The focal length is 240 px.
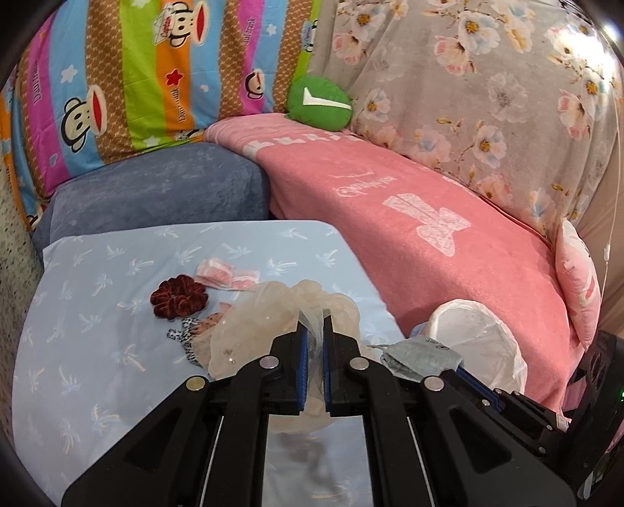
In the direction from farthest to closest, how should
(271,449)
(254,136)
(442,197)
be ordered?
(254,136)
(442,197)
(271,449)

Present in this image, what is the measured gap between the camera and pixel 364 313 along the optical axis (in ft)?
1.177

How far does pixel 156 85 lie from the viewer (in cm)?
52.4

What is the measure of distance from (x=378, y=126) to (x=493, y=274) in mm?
915

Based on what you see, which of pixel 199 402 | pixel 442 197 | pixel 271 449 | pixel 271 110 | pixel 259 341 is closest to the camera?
pixel 199 402

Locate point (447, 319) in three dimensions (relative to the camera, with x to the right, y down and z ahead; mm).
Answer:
(256, 126, 412)

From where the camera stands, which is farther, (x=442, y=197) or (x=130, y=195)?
(x=442, y=197)

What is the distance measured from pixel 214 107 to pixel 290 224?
723 millimetres

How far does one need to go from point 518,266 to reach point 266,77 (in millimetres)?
1222

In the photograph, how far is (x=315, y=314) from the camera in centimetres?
11.2

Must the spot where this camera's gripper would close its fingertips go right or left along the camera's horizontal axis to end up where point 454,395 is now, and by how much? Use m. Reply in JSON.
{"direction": "right", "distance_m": 0.045}

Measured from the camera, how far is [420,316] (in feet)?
1.615

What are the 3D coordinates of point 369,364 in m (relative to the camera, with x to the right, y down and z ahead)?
(0.018, 0.039, 0.077)

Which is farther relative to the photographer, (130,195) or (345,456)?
(130,195)

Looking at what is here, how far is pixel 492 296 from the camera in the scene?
39.3 centimetres

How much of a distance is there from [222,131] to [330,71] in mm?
687

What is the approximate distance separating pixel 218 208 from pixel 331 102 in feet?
2.731

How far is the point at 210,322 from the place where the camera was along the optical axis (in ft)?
0.859

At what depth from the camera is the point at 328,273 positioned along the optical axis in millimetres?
411

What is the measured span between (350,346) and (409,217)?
0.505 m

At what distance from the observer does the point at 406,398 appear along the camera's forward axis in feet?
0.215

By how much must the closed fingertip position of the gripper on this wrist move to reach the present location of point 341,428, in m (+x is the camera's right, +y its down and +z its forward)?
(0.027, 0.162, 0.090)

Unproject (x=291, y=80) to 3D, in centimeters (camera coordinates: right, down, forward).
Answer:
(-13.4, -88.7, 97.8)

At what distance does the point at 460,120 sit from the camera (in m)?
0.756

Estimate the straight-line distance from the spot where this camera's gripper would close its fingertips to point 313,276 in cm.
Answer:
26.7

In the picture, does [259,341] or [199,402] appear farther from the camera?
[259,341]

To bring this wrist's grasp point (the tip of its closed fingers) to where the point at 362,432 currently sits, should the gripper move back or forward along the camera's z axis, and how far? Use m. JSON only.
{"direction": "forward", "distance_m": 0.089}
